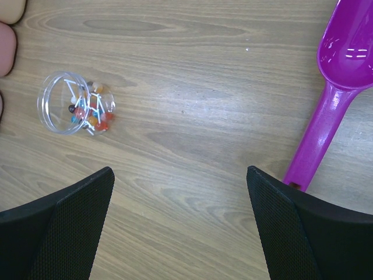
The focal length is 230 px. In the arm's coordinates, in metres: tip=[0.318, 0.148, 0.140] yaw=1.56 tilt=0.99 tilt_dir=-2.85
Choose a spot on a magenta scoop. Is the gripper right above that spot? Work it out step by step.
Magenta scoop: pixel (326, 122)
Spot straight below the gripper: (229, 162)
Gap right in the picture ≈ 0.095 m
Gap up in the picture ≈ 0.036 m
Picture right, in the arm's axes = (cos(yaw), sin(yaw)) = (cos(1.56), sin(1.56)) = (0.011, 1.000)
Picture up, in the arm's axes = (-sin(yaw), cos(yaw)) = (-1.000, 0.011)
Move = gap right × picture right + gap up × picture up = 0.095 × (0.011, 1.000) + 0.036 × (-1.000, 0.011) = (-0.035, 0.095) m
Goal = tip + move = (0.318, 0.148) + (-0.035, 0.095) = (0.283, 0.243) m
Length of the move = √((-0.035)² + 0.095²) = 0.101 m
Lined up (within 0.02 m)? 0.101 ≥ 0.02, so no
